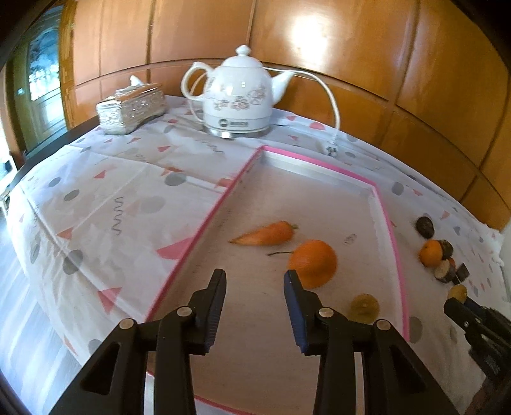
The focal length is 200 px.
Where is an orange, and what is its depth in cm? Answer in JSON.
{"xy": [314, 263], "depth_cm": 13.7}
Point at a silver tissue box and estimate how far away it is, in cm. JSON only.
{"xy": [131, 107], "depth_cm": 33.5}
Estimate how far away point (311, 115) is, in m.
0.434
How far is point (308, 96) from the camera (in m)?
0.406
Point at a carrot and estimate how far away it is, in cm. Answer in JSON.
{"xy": [267, 234], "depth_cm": 17.7}
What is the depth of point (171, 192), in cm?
22.7
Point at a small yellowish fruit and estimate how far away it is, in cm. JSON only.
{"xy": [363, 306], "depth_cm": 12.9}
